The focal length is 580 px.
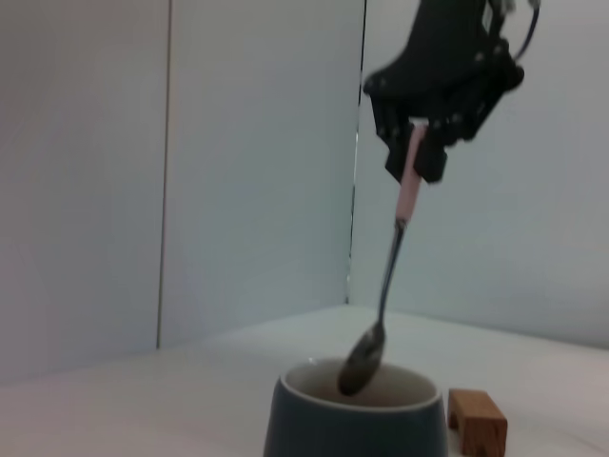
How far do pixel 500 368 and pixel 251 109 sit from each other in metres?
0.429

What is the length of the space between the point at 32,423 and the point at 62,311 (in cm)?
13.4

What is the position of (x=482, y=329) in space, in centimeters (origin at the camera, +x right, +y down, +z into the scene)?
(26.6, 14.3, 83.9)

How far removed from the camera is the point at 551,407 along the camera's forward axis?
530mm

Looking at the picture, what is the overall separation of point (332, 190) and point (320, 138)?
0.089 meters

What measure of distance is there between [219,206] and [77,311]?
0.216 metres

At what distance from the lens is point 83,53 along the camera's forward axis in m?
0.544

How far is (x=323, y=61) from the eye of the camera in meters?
0.864

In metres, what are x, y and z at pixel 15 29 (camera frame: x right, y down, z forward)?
(-0.237, -0.169, 0.491)

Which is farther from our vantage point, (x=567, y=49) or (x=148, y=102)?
(x=567, y=49)

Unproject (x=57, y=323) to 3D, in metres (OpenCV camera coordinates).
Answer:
(-0.227, 0.087, 0.552)

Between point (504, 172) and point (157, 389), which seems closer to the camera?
point (157, 389)

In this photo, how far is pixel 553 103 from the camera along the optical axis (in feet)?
2.582

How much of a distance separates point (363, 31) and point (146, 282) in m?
0.567

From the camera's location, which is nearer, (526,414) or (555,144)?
(526,414)

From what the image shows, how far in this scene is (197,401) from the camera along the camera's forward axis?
1.646 ft

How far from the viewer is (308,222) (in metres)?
0.871

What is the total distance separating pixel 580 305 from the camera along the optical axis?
776mm

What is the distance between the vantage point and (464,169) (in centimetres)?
86.0

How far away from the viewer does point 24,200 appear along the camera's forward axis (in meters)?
0.513

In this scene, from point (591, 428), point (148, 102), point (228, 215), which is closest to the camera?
point (591, 428)

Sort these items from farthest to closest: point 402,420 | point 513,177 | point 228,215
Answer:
1. point 513,177
2. point 228,215
3. point 402,420

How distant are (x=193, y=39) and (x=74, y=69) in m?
0.159
